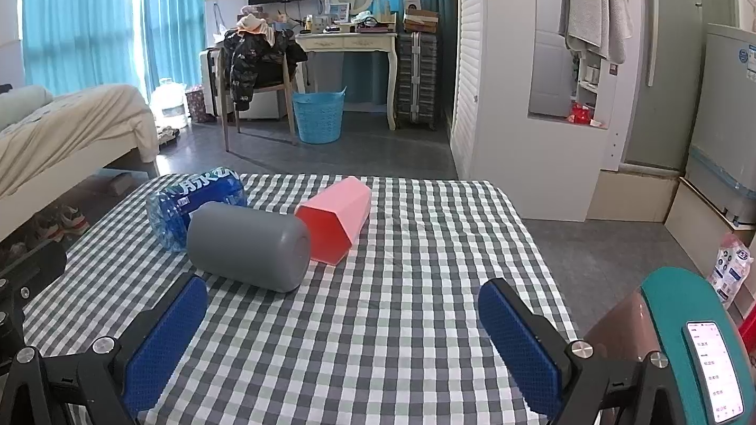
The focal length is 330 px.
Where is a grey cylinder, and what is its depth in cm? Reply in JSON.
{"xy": [260, 249], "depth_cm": 26.0}
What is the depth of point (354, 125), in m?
2.488
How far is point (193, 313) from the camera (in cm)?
9.3
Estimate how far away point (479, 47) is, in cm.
111.8
